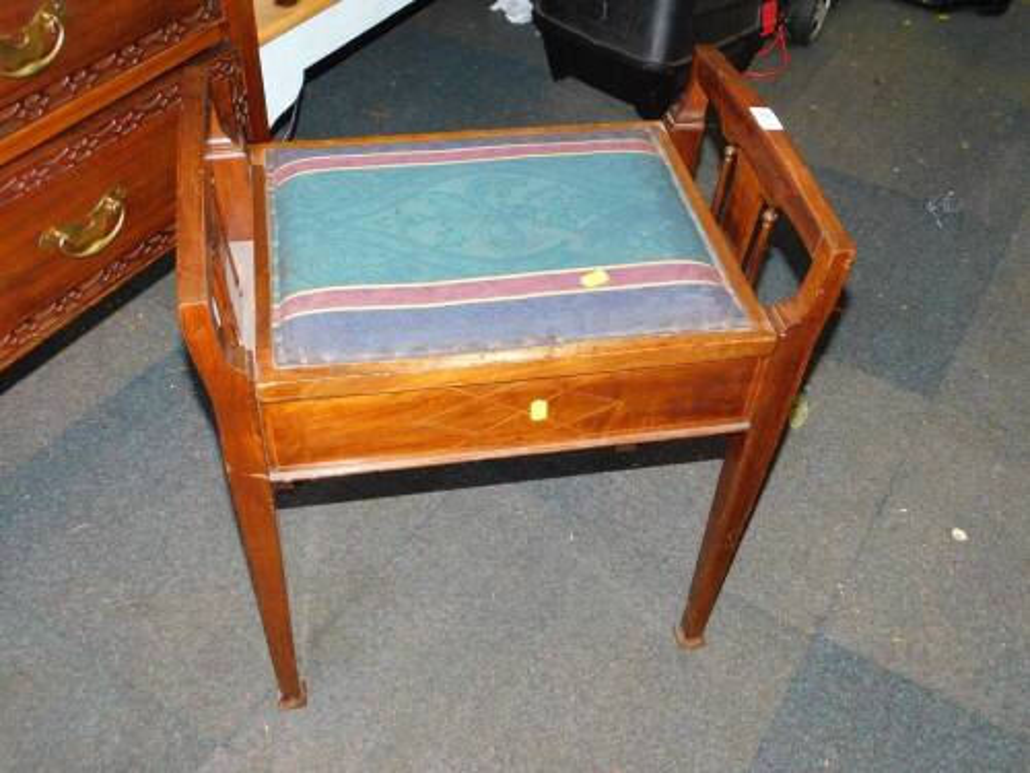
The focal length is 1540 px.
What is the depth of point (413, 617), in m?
1.623
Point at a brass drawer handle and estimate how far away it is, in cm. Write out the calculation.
Location: (89, 229)
Edges: (42, 248), (124, 207)
Size in the image = √((124 - 42)² + (248 - 207)²) = 92 px
Physical size ≈ 8.9 cm
Depth = focal length × physical size / size in the image = 1540 × 8.9 / 92 = 149.0 cm
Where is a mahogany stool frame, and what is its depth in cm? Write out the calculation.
Location: (511, 382)
Edges: (202, 382), (833, 308)
Size in the image = √((833 - 202)² + (382 - 308)²) = 635 px
Physical size ≈ 52.8 cm
Depth = focal length × physical size / size in the image = 1540 × 52.8 / 635 = 128.1 cm
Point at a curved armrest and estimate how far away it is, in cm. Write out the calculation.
Location: (771, 180)
Edges: (695, 52), (835, 304)
Size in the image = √((835 - 695)² + (304 - 52)²) = 288 px
Physical size ≈ 24.4 cm
Depth = focal length × physical size / size in the image = 1540 × 24.4 / 288 = 130.5 cm
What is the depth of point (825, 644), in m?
1.626
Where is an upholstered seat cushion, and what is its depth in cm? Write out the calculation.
Location: (485, 248)
Edges: (270, 252), (707, 244)
Size in the image = √((707 - 270)² + (252 - 244)²) = 437 px
Physical size ≈ 37.5 cm
Depth = focal length × physical size / size in the image = 1540 × 37.5 / 437 = 132.2 cm
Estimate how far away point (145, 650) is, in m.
1.578
